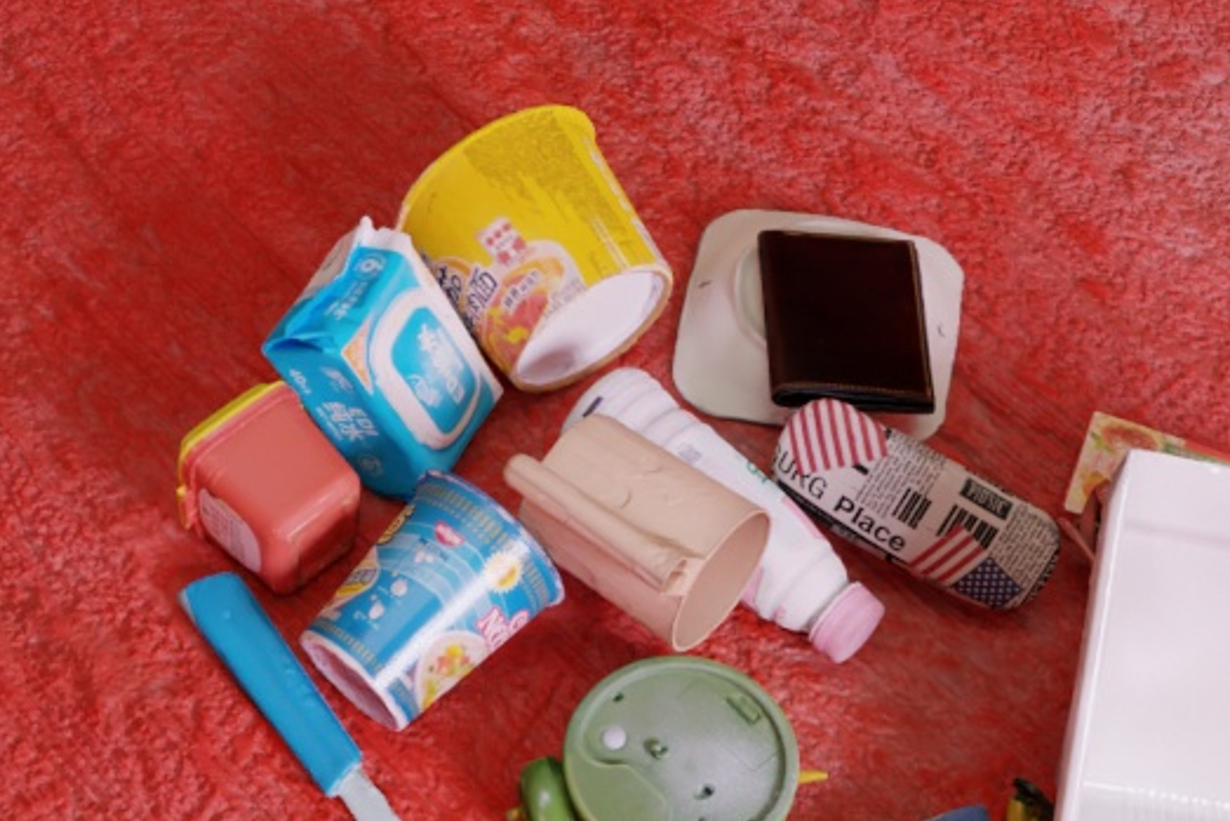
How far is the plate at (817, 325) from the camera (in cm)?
126.6
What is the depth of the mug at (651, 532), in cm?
108.0
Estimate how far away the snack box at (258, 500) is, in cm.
113.2
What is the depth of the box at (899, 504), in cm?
115.9
